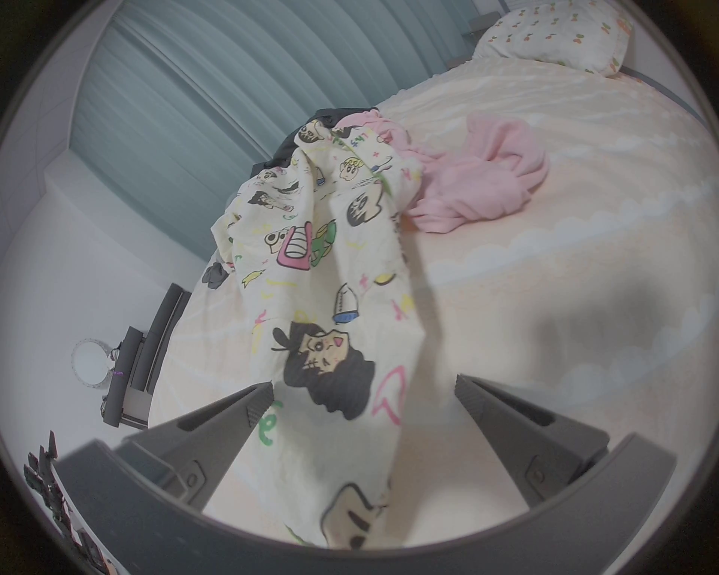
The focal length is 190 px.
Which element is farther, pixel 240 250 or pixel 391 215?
pixel 240 250

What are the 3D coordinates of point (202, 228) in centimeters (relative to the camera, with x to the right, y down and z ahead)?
(-163.9, -62.4, 164.8)

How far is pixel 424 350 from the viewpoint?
93mm

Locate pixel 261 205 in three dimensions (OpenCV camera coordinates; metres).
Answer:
(-0.120, -0.102, 0.213)

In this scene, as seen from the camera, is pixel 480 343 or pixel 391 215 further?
pixel 391 215

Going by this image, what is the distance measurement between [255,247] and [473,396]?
8.31 inches

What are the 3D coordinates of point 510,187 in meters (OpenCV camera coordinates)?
(0.090, -0.059, 0.089)

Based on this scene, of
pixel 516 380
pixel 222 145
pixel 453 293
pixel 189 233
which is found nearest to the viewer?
pixel 516 380

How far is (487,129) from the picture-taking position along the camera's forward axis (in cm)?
11.6

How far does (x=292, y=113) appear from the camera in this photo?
0.924 metres

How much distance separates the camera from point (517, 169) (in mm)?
90

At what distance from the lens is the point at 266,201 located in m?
0.220

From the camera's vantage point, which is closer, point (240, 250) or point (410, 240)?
point (410, 240)

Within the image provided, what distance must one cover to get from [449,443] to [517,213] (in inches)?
5.11

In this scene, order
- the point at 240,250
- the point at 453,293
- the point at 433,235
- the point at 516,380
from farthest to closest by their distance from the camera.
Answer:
the point at 240,250, the point at 433,235, the point at 453,293, the point at 516,380

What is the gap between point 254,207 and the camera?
209 millimetres

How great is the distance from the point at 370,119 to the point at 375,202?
0.273 metres

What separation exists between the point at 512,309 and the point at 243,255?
223 mm

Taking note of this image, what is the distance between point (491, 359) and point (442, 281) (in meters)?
0.050

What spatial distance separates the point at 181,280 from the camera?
5.708 ft

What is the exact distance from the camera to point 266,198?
0.733 ft

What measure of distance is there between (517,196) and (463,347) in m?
0.096

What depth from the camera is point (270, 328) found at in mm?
108
